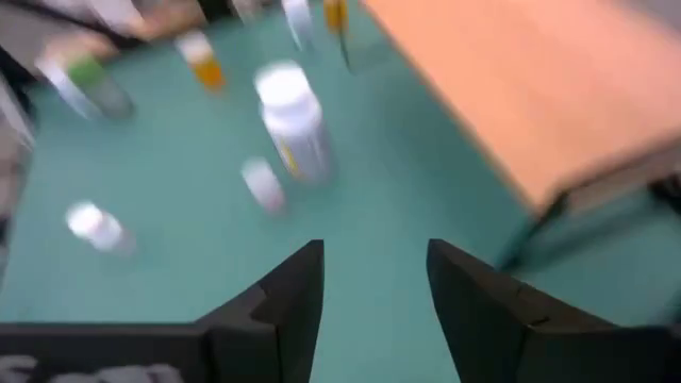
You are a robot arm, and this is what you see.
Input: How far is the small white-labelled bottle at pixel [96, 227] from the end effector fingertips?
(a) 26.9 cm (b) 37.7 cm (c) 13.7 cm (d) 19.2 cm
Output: (b) 37.7 cm
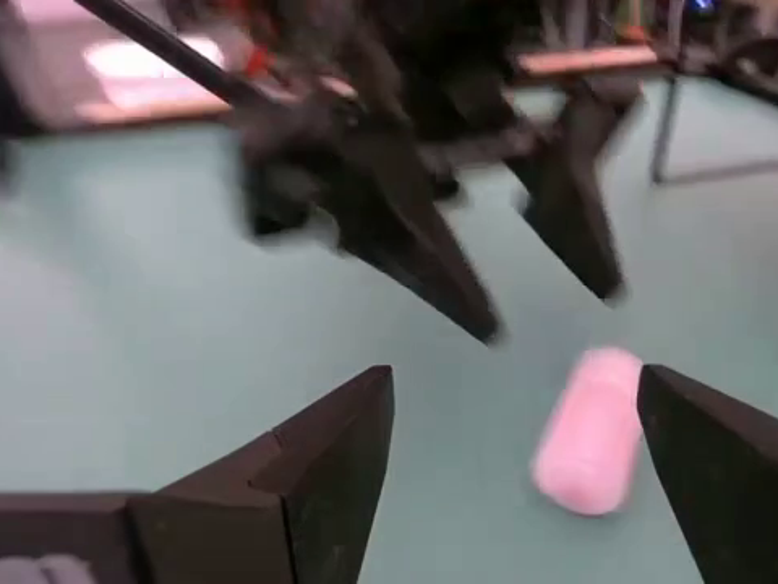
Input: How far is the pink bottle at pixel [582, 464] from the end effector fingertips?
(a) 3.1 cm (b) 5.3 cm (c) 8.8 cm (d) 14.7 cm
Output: (c) 8.8 cm
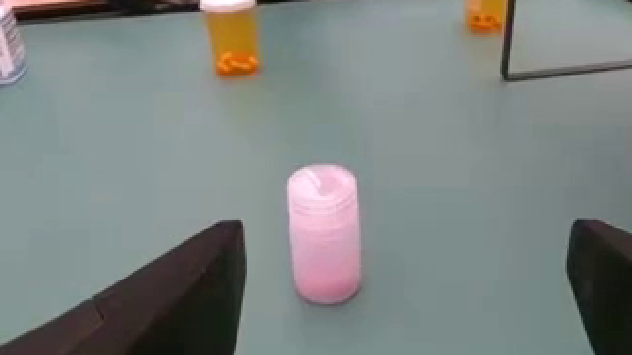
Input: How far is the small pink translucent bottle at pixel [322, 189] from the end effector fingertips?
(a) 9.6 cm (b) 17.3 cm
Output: (b) 17.3 cm
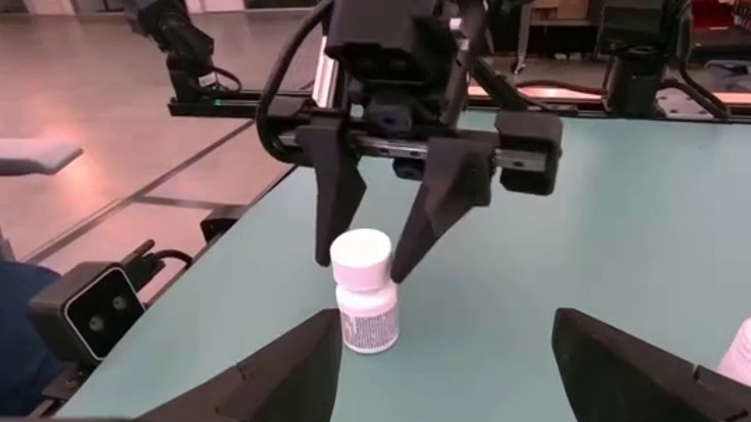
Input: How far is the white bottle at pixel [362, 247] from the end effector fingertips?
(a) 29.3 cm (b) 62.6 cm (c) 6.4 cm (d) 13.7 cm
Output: (d) 13.7 cm
